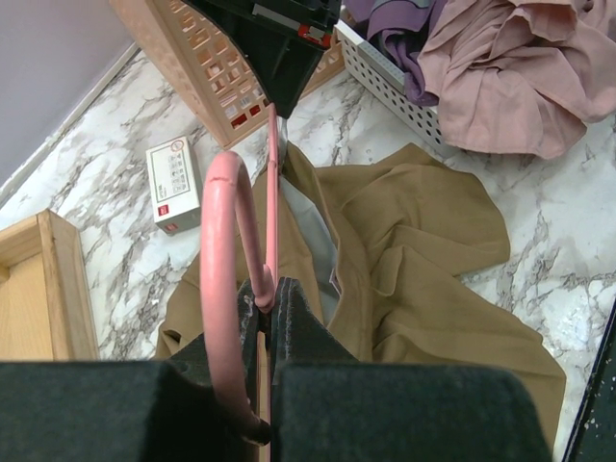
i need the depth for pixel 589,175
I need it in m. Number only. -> 0.430
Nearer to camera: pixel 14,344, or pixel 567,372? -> pixel 567,372
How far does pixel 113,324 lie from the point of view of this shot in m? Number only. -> 0.452
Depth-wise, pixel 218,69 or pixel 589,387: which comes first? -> pixel 589,387
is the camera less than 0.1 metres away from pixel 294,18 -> No.
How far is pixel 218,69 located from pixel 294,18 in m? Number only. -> 0.229
